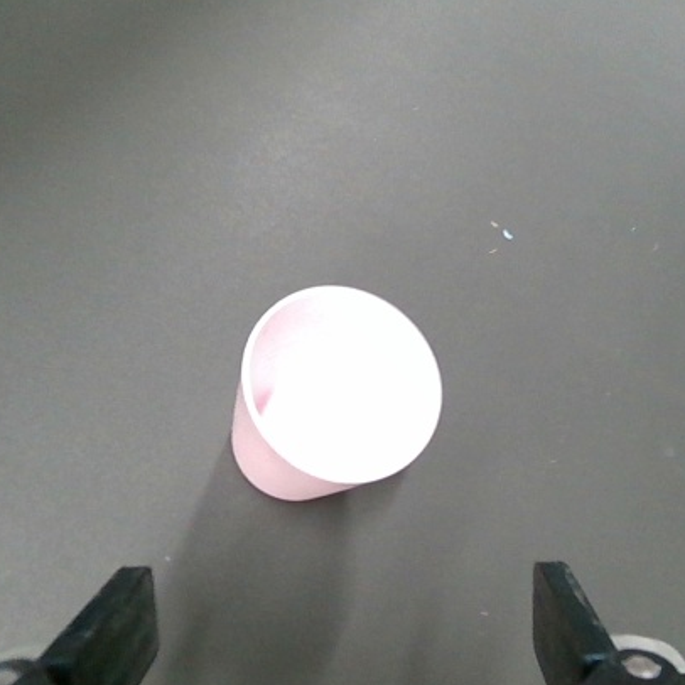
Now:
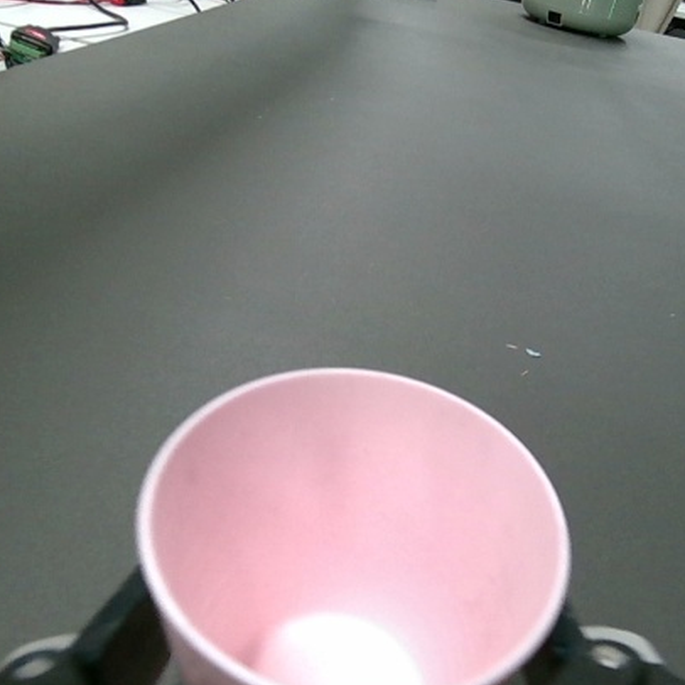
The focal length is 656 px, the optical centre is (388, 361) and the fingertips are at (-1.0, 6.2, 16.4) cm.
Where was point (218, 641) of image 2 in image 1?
[248, 394]
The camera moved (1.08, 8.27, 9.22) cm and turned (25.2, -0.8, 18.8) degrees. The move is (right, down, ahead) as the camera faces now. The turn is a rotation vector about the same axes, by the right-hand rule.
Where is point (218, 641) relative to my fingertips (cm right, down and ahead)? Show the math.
Match in image 1: (248, 394)
Lens distortion: small
Corrected for the turn = (248, 394) rotated by (-25.2, 0.8, -18.8) degrees = (311, 757)
Disparity in y = 757 - 641 = 116 px
Pixels from centre = 757 - 361 = 396 px
Depth = (focal length · move down - pixels from centre · move ahead) / disparity = (656 · 8.27 - 396 · 9.22) / 116 = (5425.12 - 3651.12) / 116 = 1774 / 116 = 15.3 cm
Right of the camera = (x - centre x) · depth / focal length = (218 - 388) · 15.3 / 656 = -4.0 cm
Down from the camera = (y - centre y) · depth / focal length = (641 - 361) · 15.3 / 656 = 6.5 cm
Offset = (right, down, depth) - fingertips = (-4.0, 6.5, 15.3) - (-1.0, 6.2, 16.4) = (-3.0, 0.3, -1.1) cm
Between the fingers? maybe
